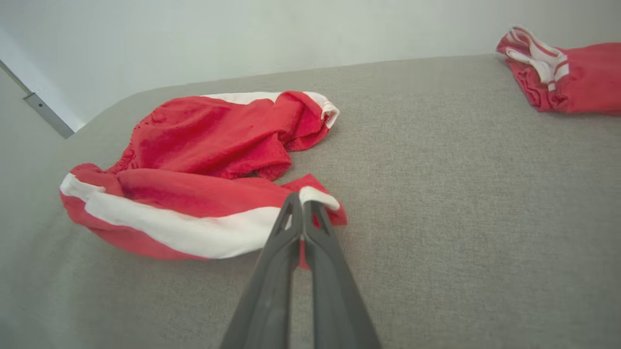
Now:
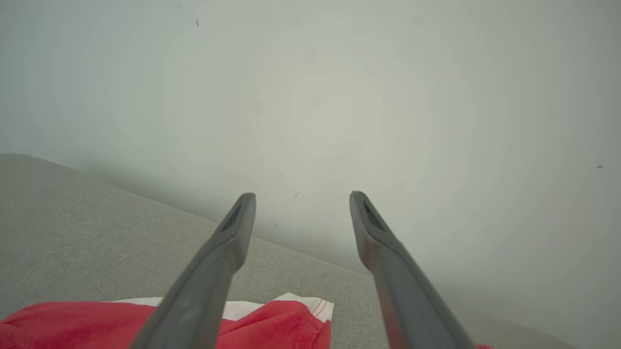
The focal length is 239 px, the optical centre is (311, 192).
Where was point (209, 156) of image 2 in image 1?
[255, 30]
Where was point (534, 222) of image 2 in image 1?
out of view
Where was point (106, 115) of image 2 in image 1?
[171, 32]
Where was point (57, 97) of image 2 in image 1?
[130, 35]
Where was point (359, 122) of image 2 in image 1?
out of view
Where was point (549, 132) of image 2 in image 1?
out of view
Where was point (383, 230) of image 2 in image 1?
on the gripper
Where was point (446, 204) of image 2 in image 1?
out of view
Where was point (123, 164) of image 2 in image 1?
[193, 73]
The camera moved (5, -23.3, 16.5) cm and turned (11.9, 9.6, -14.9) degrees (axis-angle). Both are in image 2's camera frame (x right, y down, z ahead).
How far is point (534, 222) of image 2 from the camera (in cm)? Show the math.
Match in image 1: out of view, so can't triangulate
Depth ~ 34.3 cm
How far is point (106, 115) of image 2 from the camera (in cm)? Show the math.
Match in image 1: (171, 32)
Lens distortion: too large to triangulate
Depth ~ 47.0 cm
